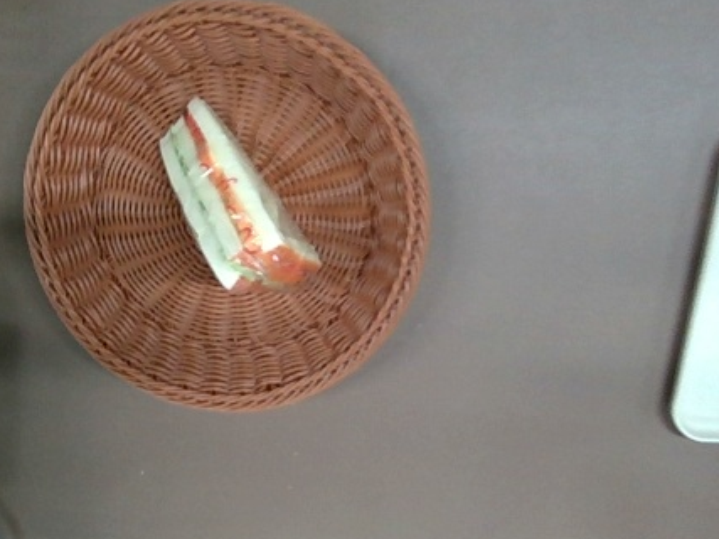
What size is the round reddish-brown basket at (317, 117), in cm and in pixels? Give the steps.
Real span ≈ 29.1 cm
Edge pixels: (227, 0), (227, 410)
Apparent span = 410 - 0 = 410 px
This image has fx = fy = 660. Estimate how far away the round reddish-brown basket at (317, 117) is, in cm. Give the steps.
Distance from the camera = focal length · real span / apparent span = 660 · 29.1 / 410 = 46.8 cm
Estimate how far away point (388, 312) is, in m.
0.484
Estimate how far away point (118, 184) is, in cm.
50.6
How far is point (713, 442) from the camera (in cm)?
56.8
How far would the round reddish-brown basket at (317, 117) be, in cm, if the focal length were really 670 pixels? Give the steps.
Distance from the camera = focal length · real span / apparent span = 670 · 29.1 / 410 = 47.6 cm
